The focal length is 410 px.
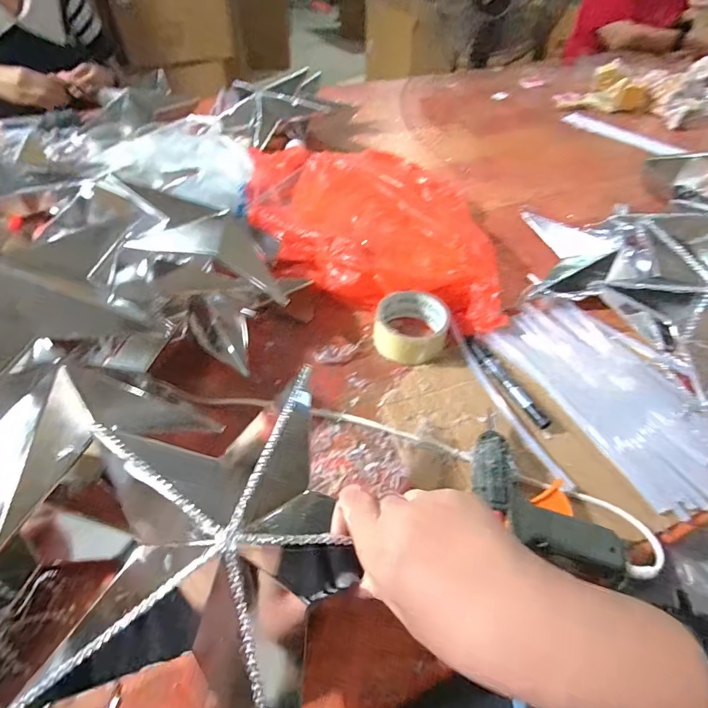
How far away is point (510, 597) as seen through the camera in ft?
0.613

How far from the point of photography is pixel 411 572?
0.669ft

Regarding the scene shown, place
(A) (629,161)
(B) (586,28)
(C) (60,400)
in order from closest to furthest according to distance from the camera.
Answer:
1. (C) (60,400)
2. (A) (629,161)
3. (B) (586,28)

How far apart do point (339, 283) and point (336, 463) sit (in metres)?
0.233

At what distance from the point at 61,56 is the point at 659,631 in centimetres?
154.1

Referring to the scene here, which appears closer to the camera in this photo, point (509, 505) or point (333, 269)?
point (509, 505)

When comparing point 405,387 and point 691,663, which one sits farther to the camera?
point 405,387

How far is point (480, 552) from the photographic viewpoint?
0.658 feet

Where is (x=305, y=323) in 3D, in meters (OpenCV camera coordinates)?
(-0.063, -0.040, 0.525)

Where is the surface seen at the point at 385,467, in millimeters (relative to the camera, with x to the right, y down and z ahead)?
(30, 109, 387)

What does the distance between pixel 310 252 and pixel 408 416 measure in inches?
11.48

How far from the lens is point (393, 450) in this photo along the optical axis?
1.313 ft

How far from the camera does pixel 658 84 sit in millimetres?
1035

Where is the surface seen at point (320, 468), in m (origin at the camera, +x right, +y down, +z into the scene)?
(-0.032, 0.110, 0.388)

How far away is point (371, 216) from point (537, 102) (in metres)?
0.806

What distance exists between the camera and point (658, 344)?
0.483m

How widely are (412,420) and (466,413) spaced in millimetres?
60

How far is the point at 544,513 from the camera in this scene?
338 millimetres

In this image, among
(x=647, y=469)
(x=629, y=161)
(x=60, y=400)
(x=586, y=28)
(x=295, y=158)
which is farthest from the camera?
(x=586, y=28)

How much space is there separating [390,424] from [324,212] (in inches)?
13.83

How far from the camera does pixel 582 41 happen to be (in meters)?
1.684

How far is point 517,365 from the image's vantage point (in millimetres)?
467

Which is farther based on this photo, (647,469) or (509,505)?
(647,469)
